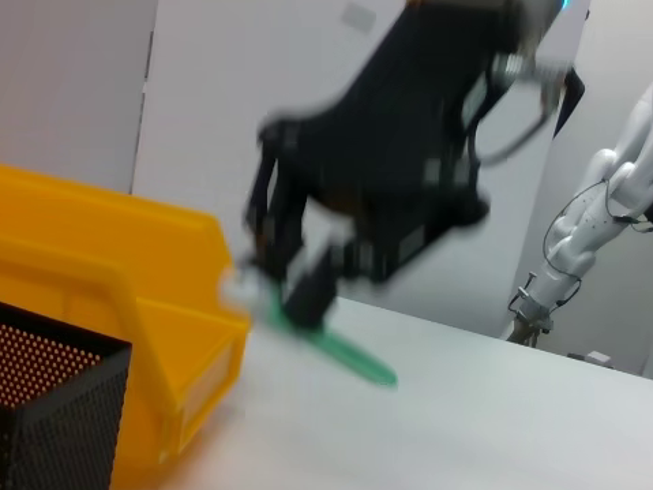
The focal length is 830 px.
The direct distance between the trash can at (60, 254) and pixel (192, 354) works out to 14.7 centimeters.
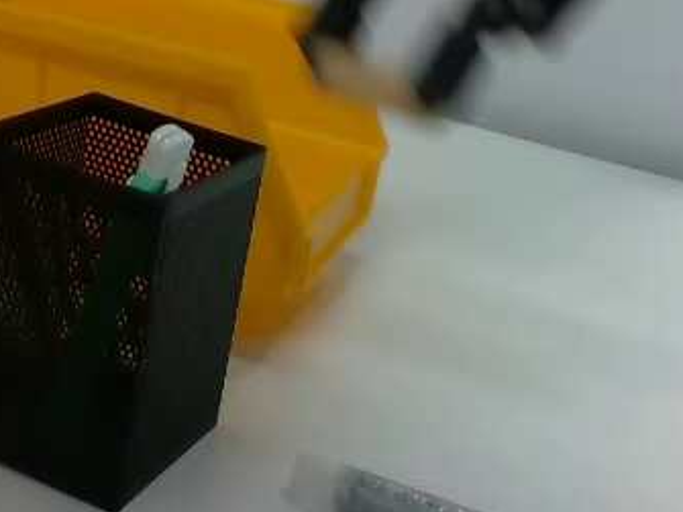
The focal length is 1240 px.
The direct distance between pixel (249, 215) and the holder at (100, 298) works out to 6.8 centimeters.
